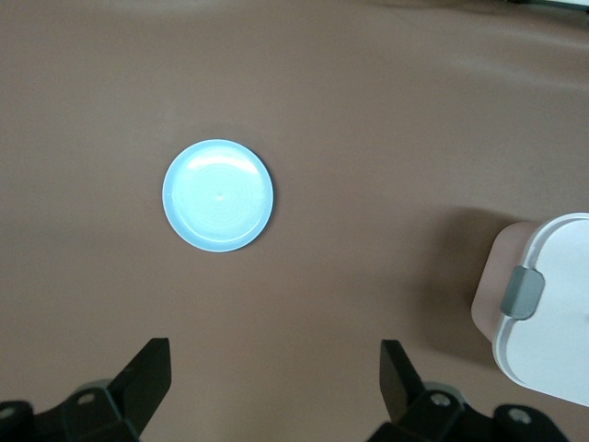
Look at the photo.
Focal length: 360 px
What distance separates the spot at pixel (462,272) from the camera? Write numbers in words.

Sixty centimetres

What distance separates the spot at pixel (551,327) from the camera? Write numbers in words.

Forty-five centimetres

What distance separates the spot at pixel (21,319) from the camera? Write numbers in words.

Sixty-five centimetres

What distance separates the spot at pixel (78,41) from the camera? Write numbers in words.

Fifty-nine centimetres

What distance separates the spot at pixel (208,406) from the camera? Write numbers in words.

Sixty-five centimetres

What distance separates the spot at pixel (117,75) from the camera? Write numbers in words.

Sixty centimetres

